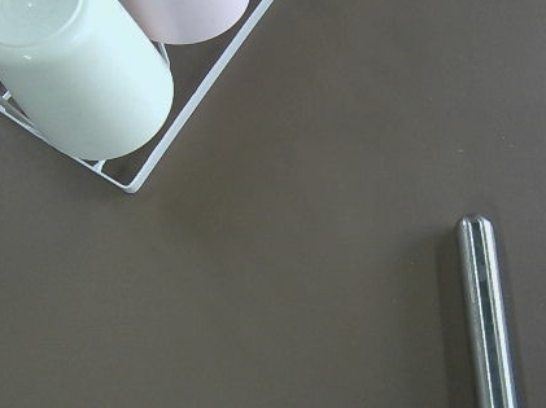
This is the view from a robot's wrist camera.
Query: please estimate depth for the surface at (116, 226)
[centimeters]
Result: I'd say 39.7 centimeters.
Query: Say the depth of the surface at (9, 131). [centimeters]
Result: Looks like 41.3 centimeters.
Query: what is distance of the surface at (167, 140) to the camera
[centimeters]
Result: 40.4 centimeters.
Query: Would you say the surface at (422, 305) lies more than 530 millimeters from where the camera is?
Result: Nope
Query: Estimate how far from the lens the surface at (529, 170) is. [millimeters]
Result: Approximately 397 millimeters.
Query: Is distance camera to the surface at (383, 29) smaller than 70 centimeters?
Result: Yep
